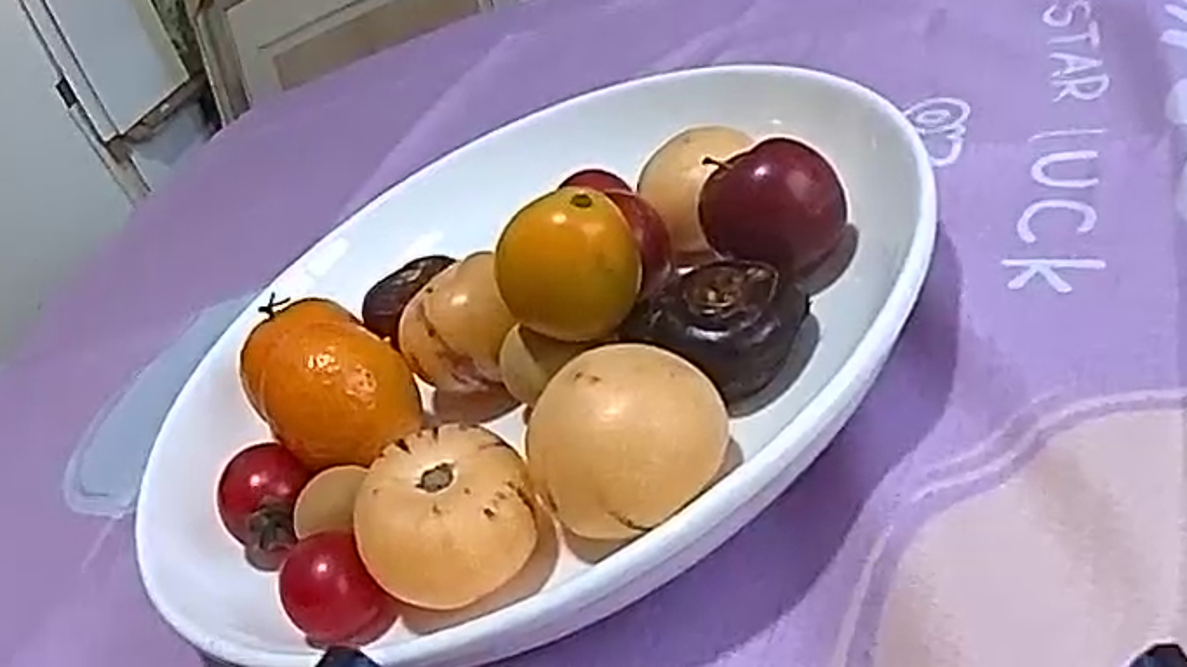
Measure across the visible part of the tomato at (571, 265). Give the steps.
Physical span ≈ 3.8 cm
Edges: (495, 265), (641, 265)
Apparent span = 641 - 495 = 146 px
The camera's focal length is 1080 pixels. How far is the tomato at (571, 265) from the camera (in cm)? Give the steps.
Depth = focal length × physical span / apparent span = 1080 × 3.8 / 146 = 28.1 cm
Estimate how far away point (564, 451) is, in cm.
22.9
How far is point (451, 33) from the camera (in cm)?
71.9
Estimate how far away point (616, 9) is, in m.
0.606
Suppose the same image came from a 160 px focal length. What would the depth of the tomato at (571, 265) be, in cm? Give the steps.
Depth = focal length × physical span / apparent span = 160 × 3.8 / 146 = 4.2 cm
